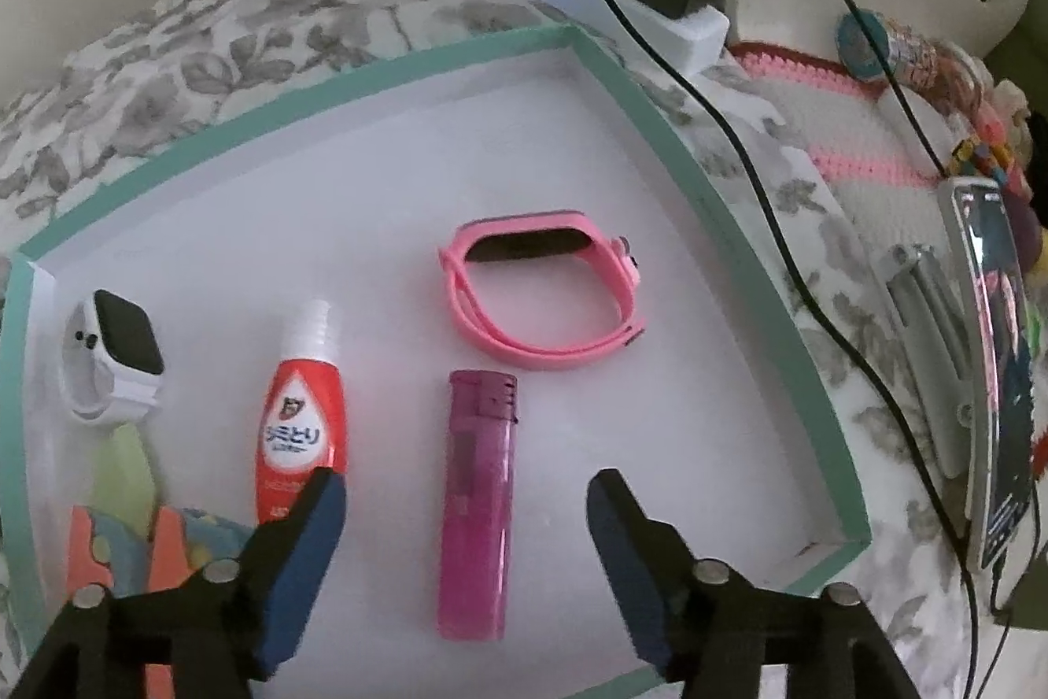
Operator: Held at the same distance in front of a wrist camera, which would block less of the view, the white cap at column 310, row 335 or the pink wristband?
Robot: the white cap
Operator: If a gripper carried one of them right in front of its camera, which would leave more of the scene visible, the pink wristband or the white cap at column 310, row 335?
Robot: the white cap
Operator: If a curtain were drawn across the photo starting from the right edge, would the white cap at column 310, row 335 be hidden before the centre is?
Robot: no
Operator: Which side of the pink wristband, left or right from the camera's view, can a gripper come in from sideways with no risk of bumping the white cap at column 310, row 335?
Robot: right
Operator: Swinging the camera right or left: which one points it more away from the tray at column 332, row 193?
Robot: right
